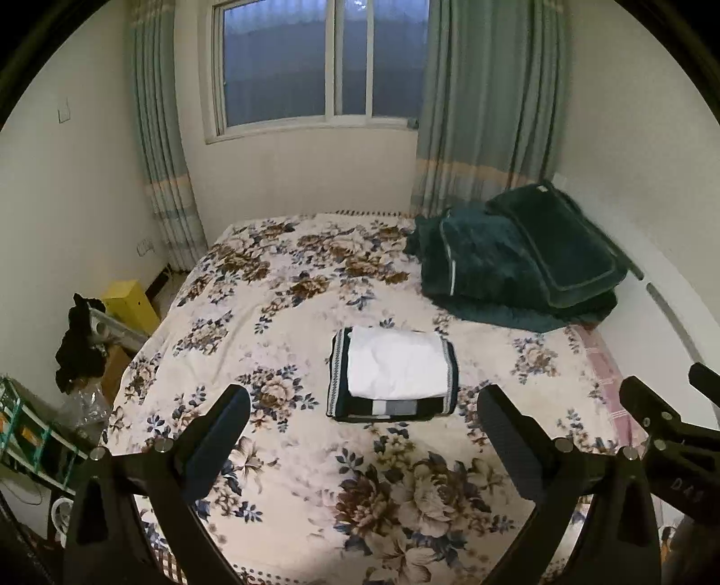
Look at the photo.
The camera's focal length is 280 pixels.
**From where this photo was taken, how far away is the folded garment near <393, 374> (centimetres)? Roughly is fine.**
around 60 centimetres

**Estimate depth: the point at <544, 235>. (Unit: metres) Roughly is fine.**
around 0.91 metres

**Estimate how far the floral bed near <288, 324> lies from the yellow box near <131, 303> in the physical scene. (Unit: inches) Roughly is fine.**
around 48 inches

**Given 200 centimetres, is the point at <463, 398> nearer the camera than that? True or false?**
true

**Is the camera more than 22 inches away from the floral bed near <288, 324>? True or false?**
true

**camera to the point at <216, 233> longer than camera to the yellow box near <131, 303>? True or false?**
true

